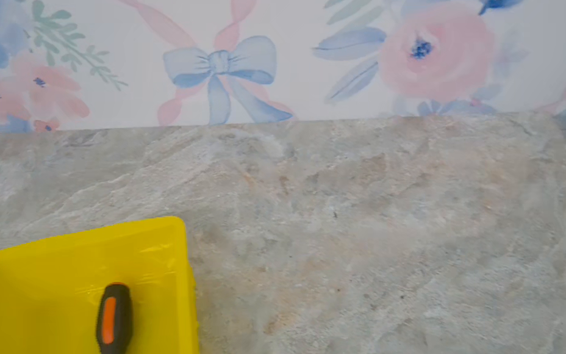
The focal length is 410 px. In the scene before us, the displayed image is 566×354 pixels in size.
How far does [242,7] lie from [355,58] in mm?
146

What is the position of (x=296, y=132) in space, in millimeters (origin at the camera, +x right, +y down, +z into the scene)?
(19, -52, 563)

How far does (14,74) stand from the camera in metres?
0.558

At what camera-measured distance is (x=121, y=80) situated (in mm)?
561

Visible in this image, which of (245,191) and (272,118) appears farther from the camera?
(272,118)

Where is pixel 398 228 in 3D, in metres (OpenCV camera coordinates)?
(0.128, 0.055, 0.446)

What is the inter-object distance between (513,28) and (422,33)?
10.7 centimetres

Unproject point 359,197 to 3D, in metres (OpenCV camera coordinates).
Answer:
(0.090, 0.025, 0.480)

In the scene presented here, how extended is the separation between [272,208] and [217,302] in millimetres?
124

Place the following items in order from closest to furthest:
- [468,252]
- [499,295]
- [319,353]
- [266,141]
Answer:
[319,353], [499,295], [468,252], [266,141]

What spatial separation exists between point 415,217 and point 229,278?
0.703 ft

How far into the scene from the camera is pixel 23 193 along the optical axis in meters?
0.527

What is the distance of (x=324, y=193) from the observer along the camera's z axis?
1.602ft

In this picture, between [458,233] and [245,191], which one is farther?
[245,191]

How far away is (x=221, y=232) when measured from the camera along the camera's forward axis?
46.2 centimetres

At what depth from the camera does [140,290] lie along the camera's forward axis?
41.8 cm

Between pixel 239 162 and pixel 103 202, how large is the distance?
16.8cm

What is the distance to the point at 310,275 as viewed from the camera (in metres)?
0.416

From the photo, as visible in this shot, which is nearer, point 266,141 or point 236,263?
point 236,263

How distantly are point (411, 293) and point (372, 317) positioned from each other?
0.048 meters

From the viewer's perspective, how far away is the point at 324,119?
587 mm

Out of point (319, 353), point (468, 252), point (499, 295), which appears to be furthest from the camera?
point (468, 252)

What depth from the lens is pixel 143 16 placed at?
1.677 feet
